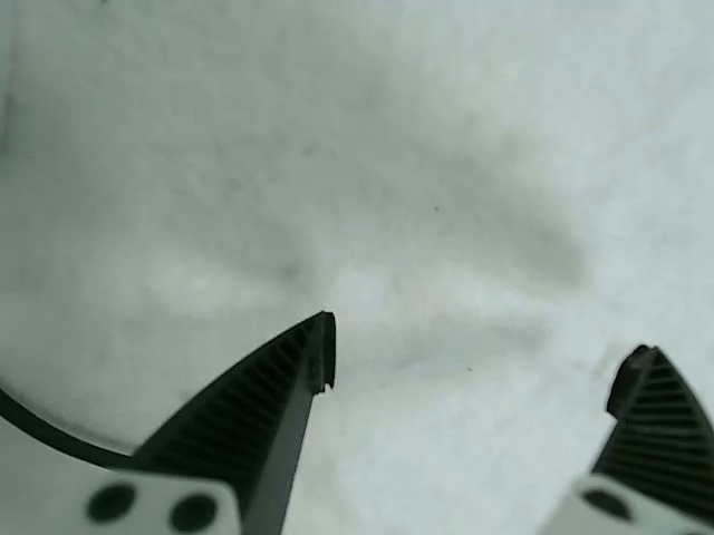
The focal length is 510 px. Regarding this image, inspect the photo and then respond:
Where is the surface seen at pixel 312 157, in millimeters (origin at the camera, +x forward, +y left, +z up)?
(123, 9, 25)

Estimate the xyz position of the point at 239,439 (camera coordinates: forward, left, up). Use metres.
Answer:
(0.088, 0.019, -0.031)

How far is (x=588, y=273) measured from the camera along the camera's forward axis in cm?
13.0

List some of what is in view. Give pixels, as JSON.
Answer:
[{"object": "dark wire", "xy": [42, 431]}]

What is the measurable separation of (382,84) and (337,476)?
12.2 centimetres

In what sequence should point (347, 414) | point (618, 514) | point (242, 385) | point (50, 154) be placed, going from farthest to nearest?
point (347, 414), point (50, 154), point (242, 385), point (618, 514)

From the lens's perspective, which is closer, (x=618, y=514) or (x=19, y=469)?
(x=618, y=514)

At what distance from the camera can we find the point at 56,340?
14.9cm

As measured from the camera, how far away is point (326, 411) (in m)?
0.154

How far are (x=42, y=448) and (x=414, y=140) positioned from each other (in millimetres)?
155

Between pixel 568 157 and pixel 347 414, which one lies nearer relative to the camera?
pixel 568 157

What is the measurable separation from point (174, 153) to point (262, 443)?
7.3 cm

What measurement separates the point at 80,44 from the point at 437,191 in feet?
0.290

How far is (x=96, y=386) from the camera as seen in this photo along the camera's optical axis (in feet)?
0.509

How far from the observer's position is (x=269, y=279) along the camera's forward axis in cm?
13.6

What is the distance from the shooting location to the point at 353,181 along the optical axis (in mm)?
124

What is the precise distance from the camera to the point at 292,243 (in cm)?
13.2

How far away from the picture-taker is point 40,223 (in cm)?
13.3
